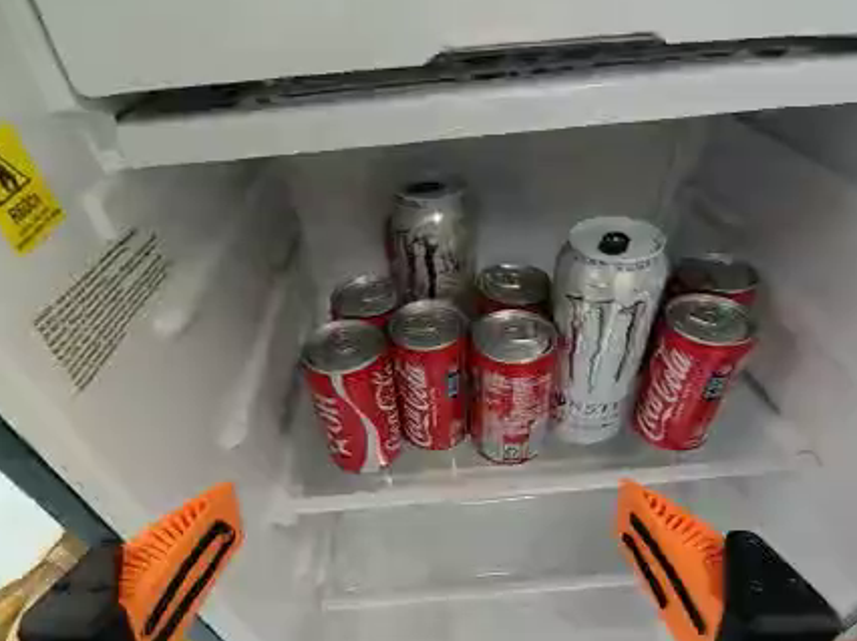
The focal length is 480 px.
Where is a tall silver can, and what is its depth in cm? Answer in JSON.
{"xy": [612, 264], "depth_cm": 26.6}
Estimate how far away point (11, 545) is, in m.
0.785
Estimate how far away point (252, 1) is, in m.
0.149
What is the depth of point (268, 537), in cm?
34.7
